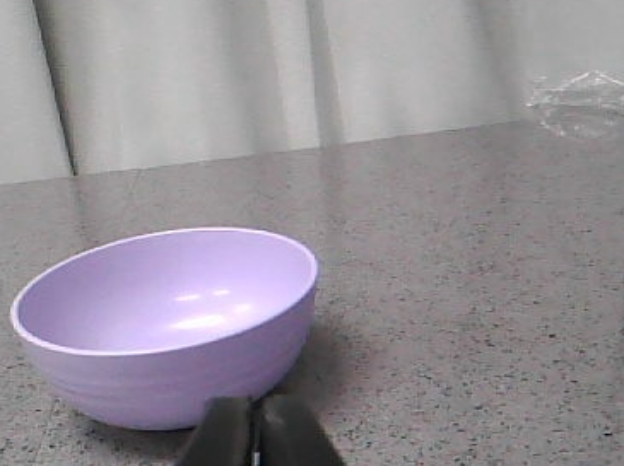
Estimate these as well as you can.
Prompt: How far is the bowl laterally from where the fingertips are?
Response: 54 mm left, approximately.

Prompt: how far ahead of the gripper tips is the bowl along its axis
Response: Roughly 279 mm ahead of the tips.

